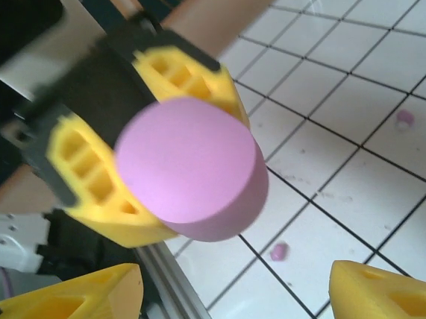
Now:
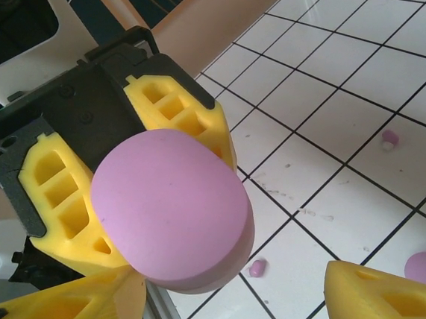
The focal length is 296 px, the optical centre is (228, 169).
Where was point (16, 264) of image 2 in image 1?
[41, 257]
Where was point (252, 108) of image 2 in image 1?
[263, 98]
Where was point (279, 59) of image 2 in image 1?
[287, 50]
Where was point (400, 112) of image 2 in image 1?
[413, 92]
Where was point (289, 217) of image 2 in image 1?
[307, 201]
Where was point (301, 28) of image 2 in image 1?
[306, 19]
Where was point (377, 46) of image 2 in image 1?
[386, 31]
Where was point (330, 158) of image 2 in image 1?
[345, 141]
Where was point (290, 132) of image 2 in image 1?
[303, 119]
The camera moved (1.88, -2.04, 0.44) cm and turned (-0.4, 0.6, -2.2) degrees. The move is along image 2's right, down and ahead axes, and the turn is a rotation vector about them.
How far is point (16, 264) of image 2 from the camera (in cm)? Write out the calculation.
In image 1: (41, 257)
Lens distortion: small
Corrected for the turn = (41, 257) rotated by (0.4, -0.6, 2.2) degrees = (34, 248)
Parallax in x = 34 - 16 = 18 px
Pixels from centre = 34 - 228 = -194 px
Depth = (focal length × move right - pixels from centre × move ahead) / parallax = (296 × 1.88 - (-194) × 0.44) / 18 = (556.48 - (-85.36)) / 18 = 641.84 / 18 = 35.7 cm
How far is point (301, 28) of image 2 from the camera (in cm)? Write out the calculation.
In image 1: (306, 19)
Lens distortion: small
Corrected for the turn = (306, 19) rotated by (0.4, -0.6, 2.2) degrees = (309, 20)
Parallax in x = 309 - 301 = 8 px, too small to triangulate
Depth by eye ≈ 58.1 cm
